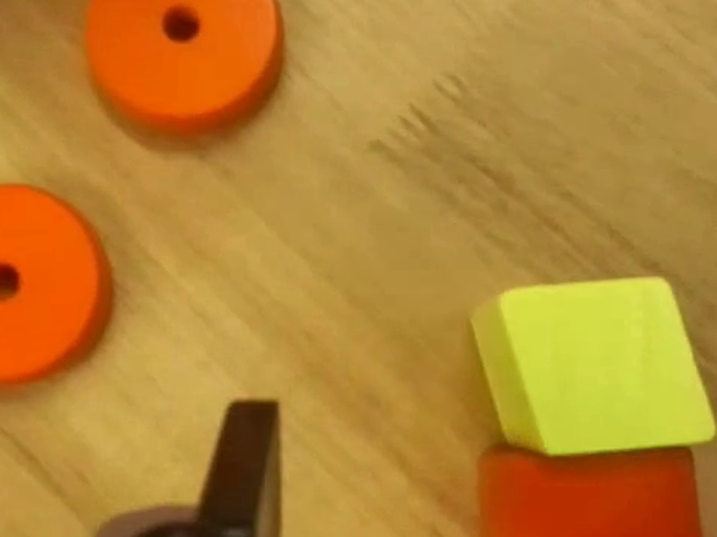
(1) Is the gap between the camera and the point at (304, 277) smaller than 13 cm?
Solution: no
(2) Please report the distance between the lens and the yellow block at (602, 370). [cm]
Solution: Roughly 17.8 cm.
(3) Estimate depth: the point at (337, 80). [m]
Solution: 0.217 m or so.
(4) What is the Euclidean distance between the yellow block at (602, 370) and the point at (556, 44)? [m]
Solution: Roughly 0.074 m.
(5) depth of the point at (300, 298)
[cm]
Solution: It's about 21.1 cm away.
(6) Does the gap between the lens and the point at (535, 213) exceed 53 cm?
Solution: no
